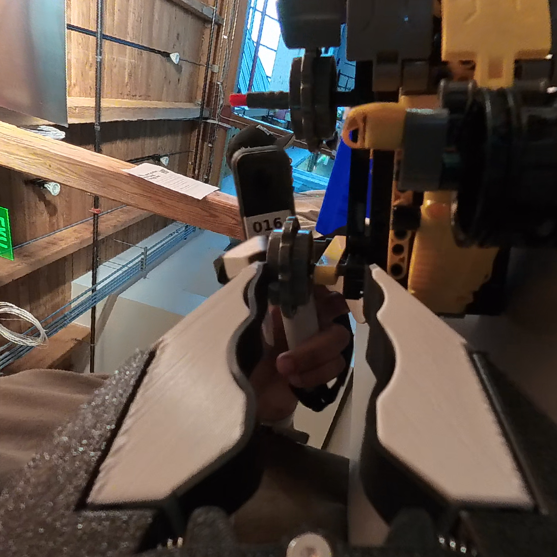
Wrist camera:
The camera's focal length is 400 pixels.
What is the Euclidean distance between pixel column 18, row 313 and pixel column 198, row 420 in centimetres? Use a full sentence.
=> Pixel column 18, row 313 and pixel column 198, row 420 are 384.7cm apart.
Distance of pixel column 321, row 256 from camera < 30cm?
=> yes
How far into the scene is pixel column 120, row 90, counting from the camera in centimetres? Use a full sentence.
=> Along the camera's viewing axis, pixel column 120, row 90 is 451.8cm out.
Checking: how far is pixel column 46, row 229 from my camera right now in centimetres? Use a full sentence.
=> The estimated depth of pixel column 46, row 229 from the camera is 398.7cm.
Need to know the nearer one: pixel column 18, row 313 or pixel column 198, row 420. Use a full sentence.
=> Of pixel column 18, row 313 and pixel column 198, row 420, the lower depth value goes to pixel column 198, row 420.
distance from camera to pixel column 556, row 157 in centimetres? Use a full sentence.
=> From where the picture was taken, pixel column 556, row 157 is about 7.2cm away.
